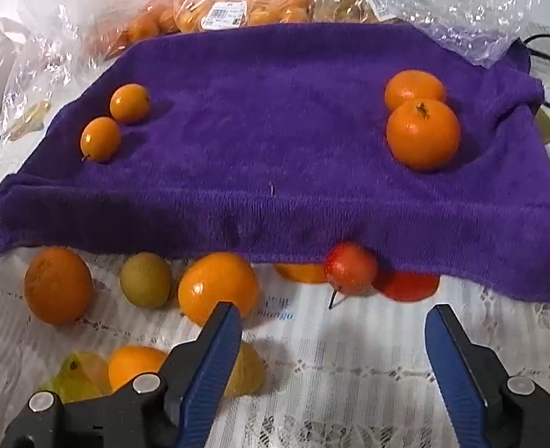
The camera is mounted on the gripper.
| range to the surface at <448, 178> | 0.194 m |
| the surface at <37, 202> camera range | 0.205 m |
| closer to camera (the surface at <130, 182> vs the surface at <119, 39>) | the surface at <130, 182> |
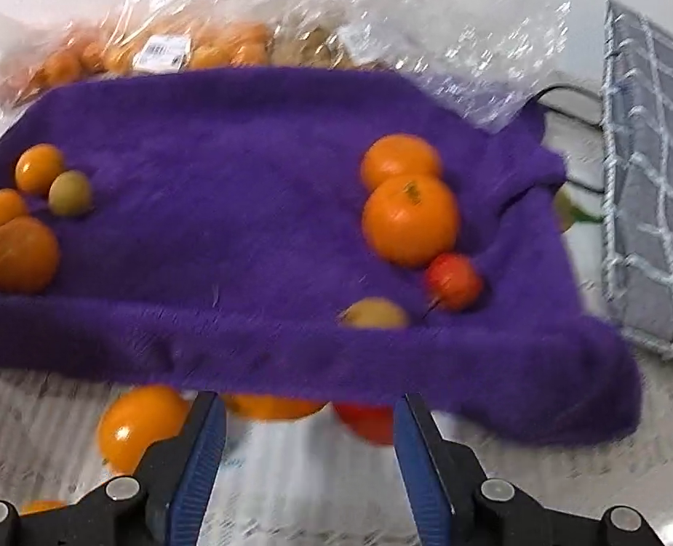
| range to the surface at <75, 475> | 0.138 m |
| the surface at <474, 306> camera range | 0.187 m |
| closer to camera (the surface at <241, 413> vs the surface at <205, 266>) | the surface at <241, 413> |
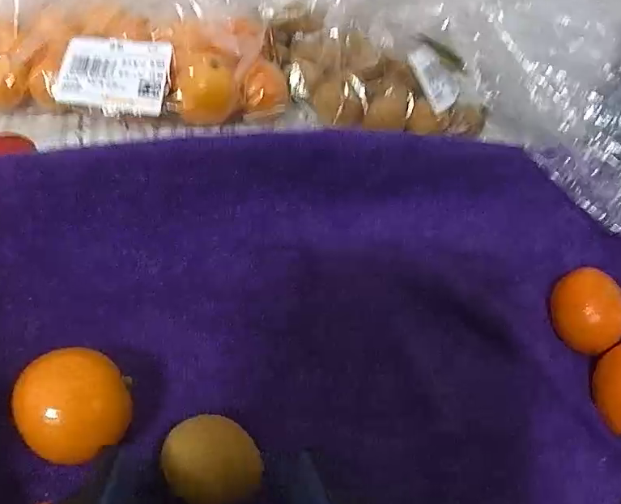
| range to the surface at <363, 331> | 0.186 m |
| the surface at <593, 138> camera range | 0.248 m |
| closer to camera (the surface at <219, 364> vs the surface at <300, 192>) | the surface at <219, 364> |
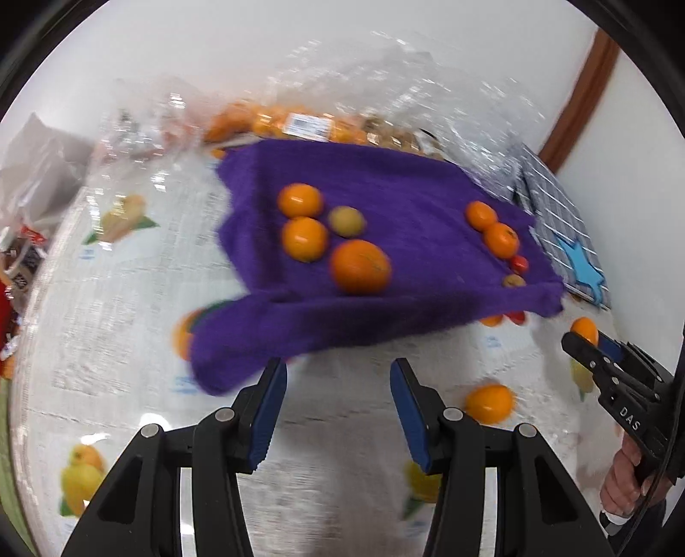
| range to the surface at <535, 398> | 0.185 m |
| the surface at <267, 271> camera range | 0.160 m |
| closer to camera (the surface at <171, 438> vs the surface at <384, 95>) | the surface at <171, 438> |
